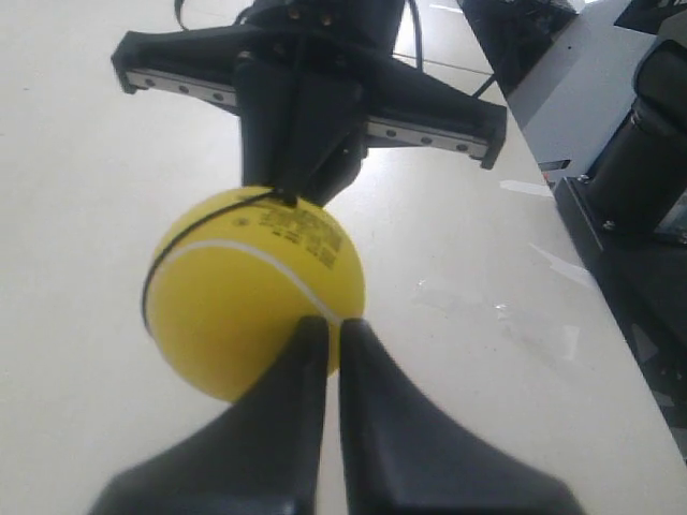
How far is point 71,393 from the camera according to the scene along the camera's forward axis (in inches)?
11.40

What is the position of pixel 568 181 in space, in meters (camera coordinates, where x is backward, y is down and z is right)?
(-0.532, -0.052, 0.227)

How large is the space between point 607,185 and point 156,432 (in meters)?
0.419

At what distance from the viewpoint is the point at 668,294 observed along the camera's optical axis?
0.444 meters

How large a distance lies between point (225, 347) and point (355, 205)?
0.354 meters

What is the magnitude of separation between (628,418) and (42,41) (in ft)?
2.152

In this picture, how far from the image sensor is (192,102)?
1.798 ft

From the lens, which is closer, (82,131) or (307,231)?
(307,231)

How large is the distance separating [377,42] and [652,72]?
1.122ft

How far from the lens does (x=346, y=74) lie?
0.621 ft

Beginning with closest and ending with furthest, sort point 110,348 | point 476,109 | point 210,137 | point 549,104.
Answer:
point 476,109 < point 110,348 < point 210,137 < point 549,104

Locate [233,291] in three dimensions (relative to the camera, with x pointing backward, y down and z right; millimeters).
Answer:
(-124, 14, -25)

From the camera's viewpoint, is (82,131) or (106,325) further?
(82,131)

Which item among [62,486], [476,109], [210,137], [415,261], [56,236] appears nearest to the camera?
[476,109]

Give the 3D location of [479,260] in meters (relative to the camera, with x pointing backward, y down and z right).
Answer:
(-0.452, 0.023, 0.118)

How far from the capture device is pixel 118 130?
1.585ft

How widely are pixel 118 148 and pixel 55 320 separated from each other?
7.54 inches

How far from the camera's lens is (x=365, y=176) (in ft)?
1.679

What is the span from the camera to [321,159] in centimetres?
17.2

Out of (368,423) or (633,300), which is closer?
(368,423)

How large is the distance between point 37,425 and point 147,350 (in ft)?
0.218

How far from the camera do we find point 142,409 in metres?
0.291

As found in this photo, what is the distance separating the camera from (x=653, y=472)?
0.330 meters
